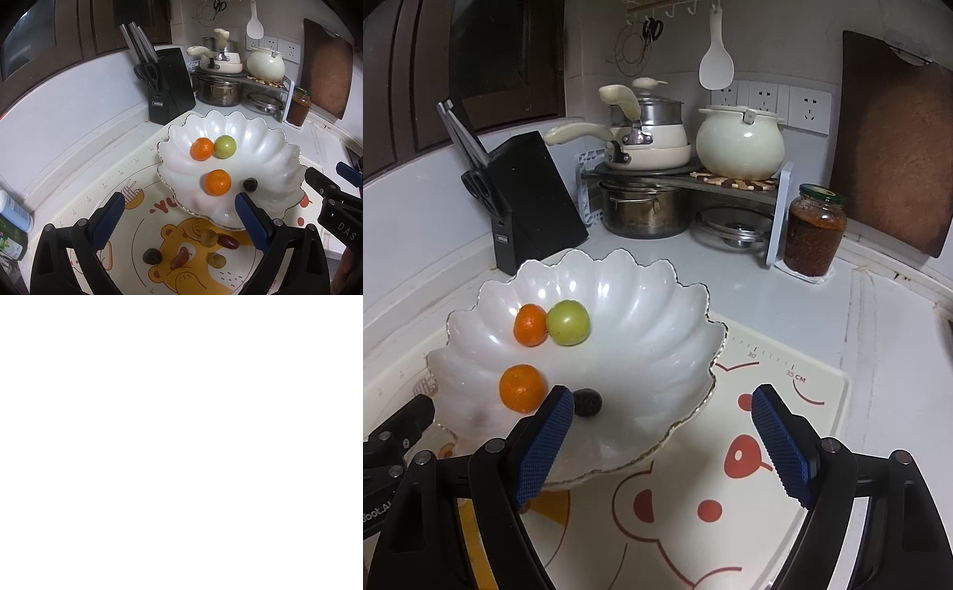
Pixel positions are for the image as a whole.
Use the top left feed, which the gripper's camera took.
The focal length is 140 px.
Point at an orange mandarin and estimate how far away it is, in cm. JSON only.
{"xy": [202, 149], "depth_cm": 27.5}
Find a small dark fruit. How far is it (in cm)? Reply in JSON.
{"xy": [250, 184], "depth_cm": 21.8}
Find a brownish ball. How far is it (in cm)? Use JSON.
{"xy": [208, 237], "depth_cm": 16.7}
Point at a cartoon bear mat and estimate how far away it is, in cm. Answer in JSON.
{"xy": [141, 218], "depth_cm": 21.9}
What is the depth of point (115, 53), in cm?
28.8
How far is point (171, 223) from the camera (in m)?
0.209
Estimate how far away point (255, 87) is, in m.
0.530
